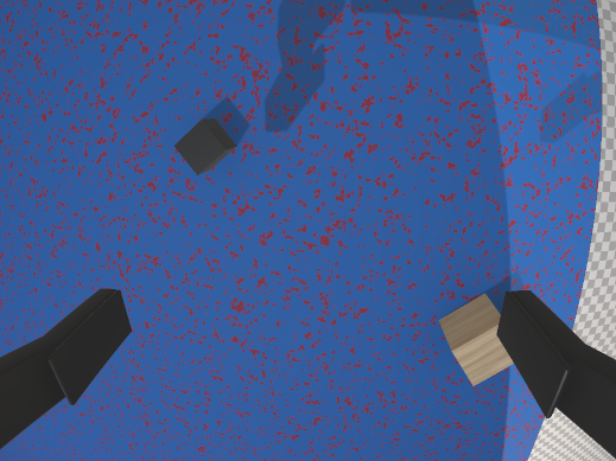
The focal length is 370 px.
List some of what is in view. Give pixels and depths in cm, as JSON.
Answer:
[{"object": "cube", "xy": [204, 146], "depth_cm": 15.5}, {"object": "block", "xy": [476, 339], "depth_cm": 16.0}]

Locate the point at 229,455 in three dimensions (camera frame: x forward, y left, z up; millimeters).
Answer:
(245, 66, -174)

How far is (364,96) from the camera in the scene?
6.28 inches

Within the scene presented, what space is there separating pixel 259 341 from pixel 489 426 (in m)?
0.177

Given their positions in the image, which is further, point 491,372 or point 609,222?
point 609,222

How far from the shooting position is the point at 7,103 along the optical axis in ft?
0.566

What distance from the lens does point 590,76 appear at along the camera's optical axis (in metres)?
0.141

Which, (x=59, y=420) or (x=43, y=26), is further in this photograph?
(x=59, y=420)

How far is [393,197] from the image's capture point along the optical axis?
173mm

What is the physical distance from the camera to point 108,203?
18.7 centimetres

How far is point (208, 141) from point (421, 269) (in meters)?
0.122

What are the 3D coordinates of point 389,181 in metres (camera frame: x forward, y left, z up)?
(0.171, -0.039, 0.023)

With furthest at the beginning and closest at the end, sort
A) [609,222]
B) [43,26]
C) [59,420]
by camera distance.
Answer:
1. [609,222]
2. [59,420]
3. [43,26]

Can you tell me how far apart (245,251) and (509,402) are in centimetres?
20.4

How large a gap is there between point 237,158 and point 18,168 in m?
0.155

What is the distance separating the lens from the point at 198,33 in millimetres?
156

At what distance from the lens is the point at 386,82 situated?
0.513 ft

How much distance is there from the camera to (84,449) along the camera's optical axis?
0.892 ft
